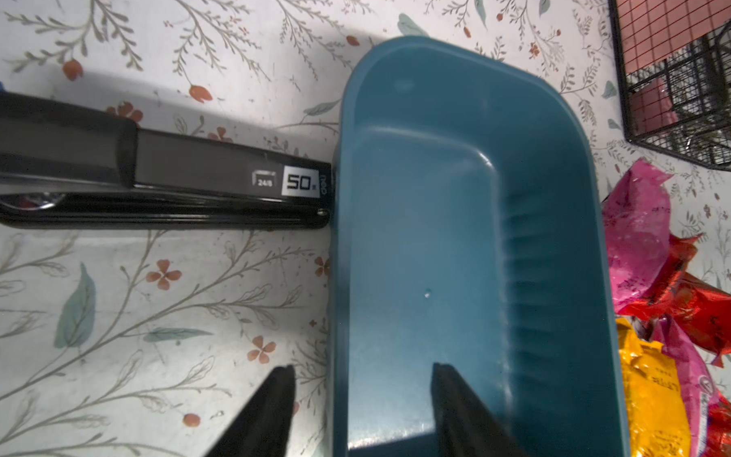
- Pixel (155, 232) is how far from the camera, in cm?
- approximately 13.8 centimeters
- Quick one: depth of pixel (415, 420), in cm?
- approximately 17.5 centimeters
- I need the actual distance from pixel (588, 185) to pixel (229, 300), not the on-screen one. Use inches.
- approximately 8.7 inches
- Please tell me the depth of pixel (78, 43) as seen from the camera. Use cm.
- approximately 13.5 centimeters
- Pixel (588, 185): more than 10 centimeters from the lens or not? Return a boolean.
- true
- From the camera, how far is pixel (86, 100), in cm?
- approximately 13.3 centimeters
